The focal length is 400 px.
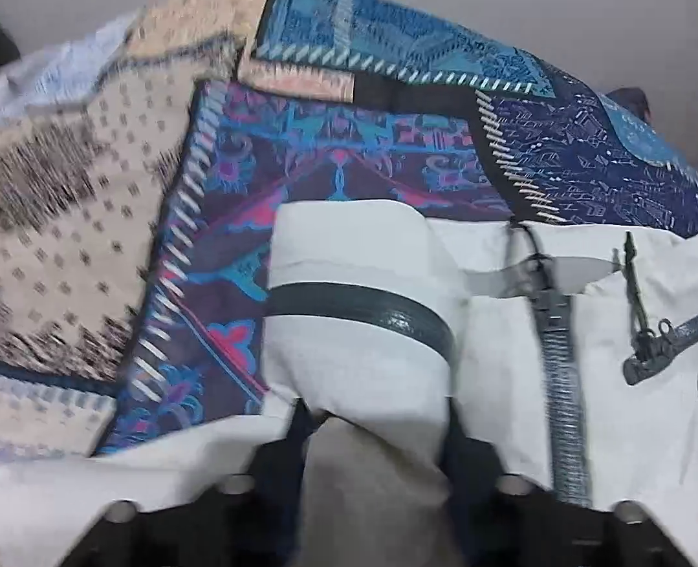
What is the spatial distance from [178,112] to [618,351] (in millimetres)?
277

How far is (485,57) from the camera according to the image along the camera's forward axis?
12.14 inches

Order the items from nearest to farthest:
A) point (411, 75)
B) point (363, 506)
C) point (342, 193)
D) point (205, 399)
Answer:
point (363, 506) < point (205, 399) < point (342, 193) < point (411, 75)

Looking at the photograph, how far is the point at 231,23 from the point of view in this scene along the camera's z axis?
10.37 inches

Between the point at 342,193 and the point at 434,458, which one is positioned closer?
the point at 434,458

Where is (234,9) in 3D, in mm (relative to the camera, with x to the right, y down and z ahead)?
(-101, -235, 270)

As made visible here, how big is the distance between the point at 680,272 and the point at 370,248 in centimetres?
12.9

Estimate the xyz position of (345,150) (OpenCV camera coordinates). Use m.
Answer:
(-0.003, -0.087, 0.250)

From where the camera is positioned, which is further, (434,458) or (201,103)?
(201,103)

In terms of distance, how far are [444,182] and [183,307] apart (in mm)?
169

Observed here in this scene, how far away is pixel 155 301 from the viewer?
0.186 metres

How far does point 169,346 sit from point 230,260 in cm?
5.6

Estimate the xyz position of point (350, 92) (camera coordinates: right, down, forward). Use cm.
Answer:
(-0.1, -14.1, 26.8)

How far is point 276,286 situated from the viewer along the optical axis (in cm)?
12.7

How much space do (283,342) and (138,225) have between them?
0.140 metres

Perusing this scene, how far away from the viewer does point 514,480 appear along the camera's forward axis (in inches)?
2.98

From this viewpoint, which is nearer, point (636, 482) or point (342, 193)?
point (636, 482)

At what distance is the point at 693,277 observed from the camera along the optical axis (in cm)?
11.8

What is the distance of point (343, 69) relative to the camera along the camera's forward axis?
0.893 ft

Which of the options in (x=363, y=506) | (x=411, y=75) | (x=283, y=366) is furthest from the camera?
(x=411, y=75)

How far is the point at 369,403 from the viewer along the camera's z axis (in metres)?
0.102

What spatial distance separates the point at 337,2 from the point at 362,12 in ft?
0.085

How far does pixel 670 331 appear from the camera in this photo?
112mm
